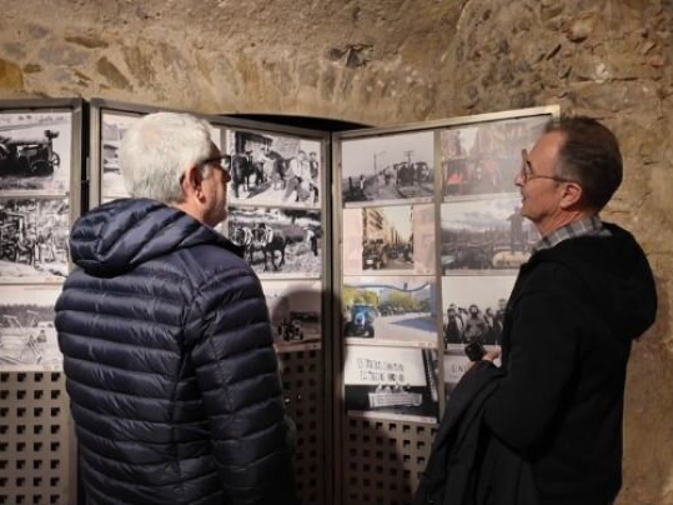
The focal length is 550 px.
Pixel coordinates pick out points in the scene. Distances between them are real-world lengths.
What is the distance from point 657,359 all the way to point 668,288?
28 cm

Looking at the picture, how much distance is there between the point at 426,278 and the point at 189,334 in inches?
46.5

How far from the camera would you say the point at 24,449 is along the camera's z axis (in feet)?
6.01

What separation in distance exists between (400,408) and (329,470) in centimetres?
42

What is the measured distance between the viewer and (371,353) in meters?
2.20

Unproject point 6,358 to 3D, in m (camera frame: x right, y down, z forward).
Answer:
(-1.09, 0.35, 1.86)

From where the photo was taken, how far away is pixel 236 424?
1.12 m

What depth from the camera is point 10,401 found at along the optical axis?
72.7 inches

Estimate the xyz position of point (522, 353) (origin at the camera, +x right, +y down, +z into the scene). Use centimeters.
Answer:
(40, 22, 117)

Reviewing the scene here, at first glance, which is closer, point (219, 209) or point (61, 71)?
point (219, 209)

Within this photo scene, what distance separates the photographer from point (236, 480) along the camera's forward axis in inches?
44.4

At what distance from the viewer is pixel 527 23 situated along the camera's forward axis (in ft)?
7.62

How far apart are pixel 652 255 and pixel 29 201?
7.44 feet

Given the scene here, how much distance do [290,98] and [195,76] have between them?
0.44 m

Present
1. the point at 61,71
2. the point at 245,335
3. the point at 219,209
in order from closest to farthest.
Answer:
the point at 245,335 → the point at 219,209 → the point at 61,71

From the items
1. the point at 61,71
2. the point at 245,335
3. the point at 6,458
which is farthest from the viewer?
the point at 61,71

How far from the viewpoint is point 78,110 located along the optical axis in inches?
73.5

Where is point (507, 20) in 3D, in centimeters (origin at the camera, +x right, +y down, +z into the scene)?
(76, -103, 242)

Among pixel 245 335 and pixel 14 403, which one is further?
pixel 14 403

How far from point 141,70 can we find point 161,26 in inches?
8.6

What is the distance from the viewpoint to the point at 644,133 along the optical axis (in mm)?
2094

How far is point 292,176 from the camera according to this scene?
2.19 m
